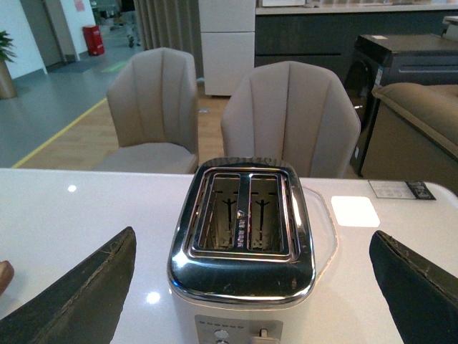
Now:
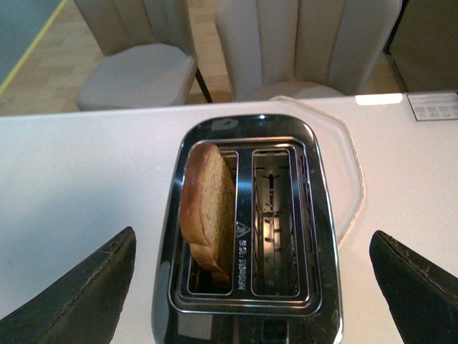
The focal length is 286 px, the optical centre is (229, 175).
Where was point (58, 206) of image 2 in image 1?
[67, 237]
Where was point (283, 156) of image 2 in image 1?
[273, 181]
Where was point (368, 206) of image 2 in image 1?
[342, 254]
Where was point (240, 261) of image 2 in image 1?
[240, 231]
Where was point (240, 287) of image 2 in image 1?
[239, 245]
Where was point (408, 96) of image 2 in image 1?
[369, 181]
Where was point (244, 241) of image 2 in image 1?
[243, 221]
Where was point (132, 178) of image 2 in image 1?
[139, 221]
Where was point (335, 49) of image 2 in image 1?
[314, 156]
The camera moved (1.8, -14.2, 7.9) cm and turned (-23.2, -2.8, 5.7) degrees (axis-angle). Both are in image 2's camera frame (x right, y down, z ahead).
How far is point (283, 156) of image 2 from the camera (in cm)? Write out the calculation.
In image 1: (273, 181)
Lens distortion: small
Corrected for the turn = (273, 181) rotated by (23.2, 2.8, -5.7) degrees = (286, 53)
Parallax in y = 53 - 156 = -103 px
Pixels from centre = 53 - 175 = -122 px
Depth = (focal length * move down - pixels from centre * move ahead) / parallax = (286 * (-14.2) - (-122) * 7.9) / (-103) = (-4061.2 - (-963.8)) / (-103) = -3097.4 / (-103) = 30.1 cm
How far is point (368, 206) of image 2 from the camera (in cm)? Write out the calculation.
In image 1: (342, 254)
Lens distortion: small
Corrected for the turn = (342, 254) rotated by (23.2, 2.8, -5.7) degrees = (358, 124)
Parallax in y = 124 - 206 = -82 px
Pixels from centre = 124 - 175 = -51 px
Depth = (focal length * move down - pixels from centre * move ahead) / parallax = (286 * (-14.2) - (-51) * 7.9) / (-82) = (-4061.2 - (-402.9)) / (-82) = -3658.3 / (-82) = 44.6 cm
